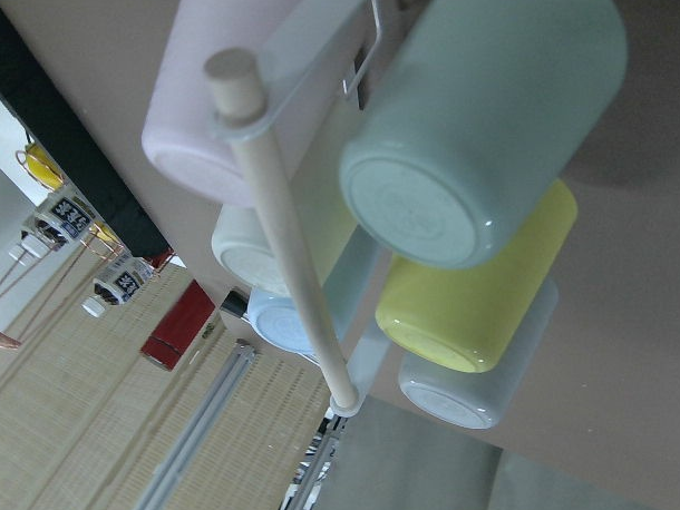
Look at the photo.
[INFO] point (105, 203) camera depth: 25 inches
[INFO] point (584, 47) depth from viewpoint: 6 inches
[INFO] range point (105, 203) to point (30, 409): 53 inches
